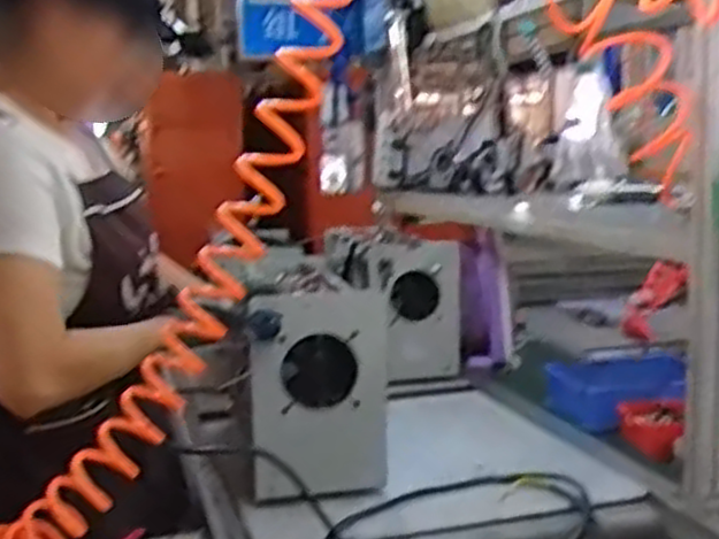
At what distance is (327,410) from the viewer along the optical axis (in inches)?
50.90

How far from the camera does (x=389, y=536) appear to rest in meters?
1.22

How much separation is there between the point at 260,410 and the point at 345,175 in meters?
1.35

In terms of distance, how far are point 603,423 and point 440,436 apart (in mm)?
301

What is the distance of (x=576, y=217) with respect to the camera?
170.4 cm

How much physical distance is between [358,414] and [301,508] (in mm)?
162

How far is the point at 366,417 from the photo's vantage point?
130.8cm

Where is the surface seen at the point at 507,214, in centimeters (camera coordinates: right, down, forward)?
(30.5, -11.4, 181.6)

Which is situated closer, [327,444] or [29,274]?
[29,274]

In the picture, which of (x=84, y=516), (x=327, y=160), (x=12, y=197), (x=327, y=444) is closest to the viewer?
(x=84, y=516)

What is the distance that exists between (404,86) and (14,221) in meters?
1.13

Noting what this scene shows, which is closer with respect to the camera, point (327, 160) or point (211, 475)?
point (211, 475)

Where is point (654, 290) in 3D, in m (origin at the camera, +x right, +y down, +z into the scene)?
(0.880, 0.062, 2.646)

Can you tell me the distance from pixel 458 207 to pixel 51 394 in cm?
119.4

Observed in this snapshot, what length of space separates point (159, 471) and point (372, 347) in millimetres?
350

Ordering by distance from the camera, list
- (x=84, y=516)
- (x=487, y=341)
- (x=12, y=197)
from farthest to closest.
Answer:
(x=487, y=341) → (x=12, y=197) → (x=84, y=516)

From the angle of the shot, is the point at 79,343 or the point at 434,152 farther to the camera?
the point at 434,152

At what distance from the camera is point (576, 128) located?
2199 mm

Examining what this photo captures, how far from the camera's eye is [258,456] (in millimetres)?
1237

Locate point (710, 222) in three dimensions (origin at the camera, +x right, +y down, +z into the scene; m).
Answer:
(0.465, -0.063, 1.176)

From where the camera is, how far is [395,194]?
2586mm

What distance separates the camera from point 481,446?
1.55m

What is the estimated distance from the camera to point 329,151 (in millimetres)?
2441
